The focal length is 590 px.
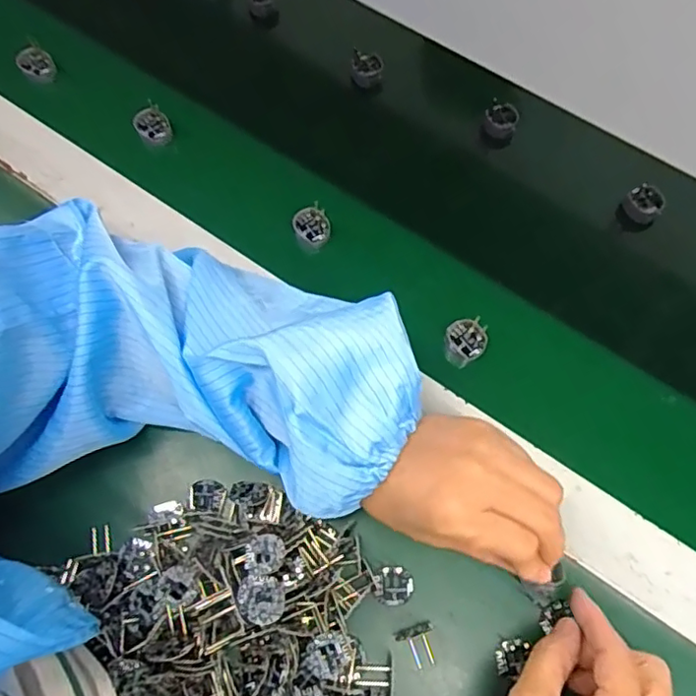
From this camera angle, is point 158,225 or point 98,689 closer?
point 98,689

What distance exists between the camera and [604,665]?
11.45 inches

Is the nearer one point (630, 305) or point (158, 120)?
point (158, 120)

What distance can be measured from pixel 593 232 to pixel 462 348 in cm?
43.0

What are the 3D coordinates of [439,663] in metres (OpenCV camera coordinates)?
(0.054, 0.186, 0.340)

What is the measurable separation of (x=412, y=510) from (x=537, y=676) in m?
0.10

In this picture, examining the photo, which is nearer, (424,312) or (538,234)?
(424,312)

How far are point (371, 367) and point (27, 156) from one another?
1.136 ft

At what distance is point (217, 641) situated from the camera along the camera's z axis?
1.073 ft

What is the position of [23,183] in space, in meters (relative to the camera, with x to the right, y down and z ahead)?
(-0.257, -0.130, 0.475)

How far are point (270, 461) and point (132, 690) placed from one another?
145mm

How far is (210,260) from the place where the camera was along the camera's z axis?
1.296 ft

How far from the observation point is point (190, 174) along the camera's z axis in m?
0.49

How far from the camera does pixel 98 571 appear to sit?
355mm

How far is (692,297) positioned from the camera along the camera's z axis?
0.70 metres

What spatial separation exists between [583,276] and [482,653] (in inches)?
21.92

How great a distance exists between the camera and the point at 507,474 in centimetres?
30.7

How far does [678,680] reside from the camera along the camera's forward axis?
0.34 metres

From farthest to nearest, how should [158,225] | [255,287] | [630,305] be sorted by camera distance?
[630,305] > [158,225] > [255,287]

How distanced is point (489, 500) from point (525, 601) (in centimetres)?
9.6

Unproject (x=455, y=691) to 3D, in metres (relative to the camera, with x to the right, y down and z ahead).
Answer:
(0.063, 0.200, 0.336)

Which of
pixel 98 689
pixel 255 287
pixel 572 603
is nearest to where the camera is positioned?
pixel 98 689

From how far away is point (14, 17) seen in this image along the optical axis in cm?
56.2
